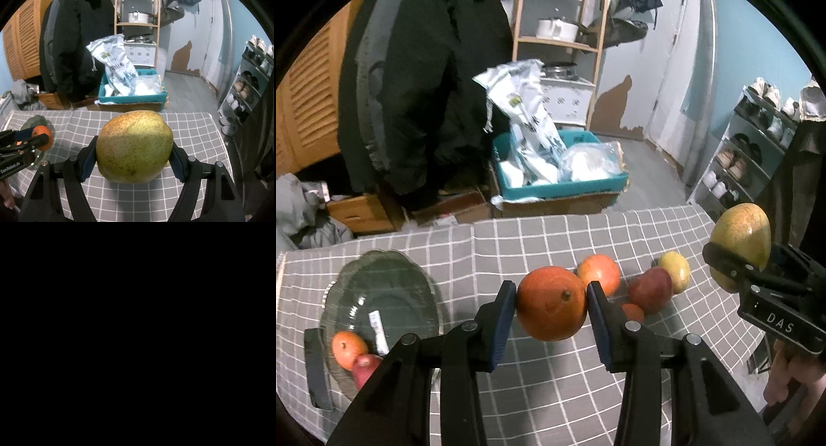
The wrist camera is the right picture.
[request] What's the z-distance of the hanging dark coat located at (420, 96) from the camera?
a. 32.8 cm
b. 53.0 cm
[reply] a.
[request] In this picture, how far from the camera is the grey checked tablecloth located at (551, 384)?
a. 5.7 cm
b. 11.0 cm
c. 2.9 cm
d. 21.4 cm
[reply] d.
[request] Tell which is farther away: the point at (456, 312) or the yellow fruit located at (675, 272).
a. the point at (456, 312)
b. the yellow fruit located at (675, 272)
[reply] b.
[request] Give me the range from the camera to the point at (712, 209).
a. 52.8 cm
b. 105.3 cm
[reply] b.
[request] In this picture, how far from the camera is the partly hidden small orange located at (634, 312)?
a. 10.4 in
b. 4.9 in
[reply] a.
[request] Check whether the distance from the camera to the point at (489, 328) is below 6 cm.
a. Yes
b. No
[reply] b.
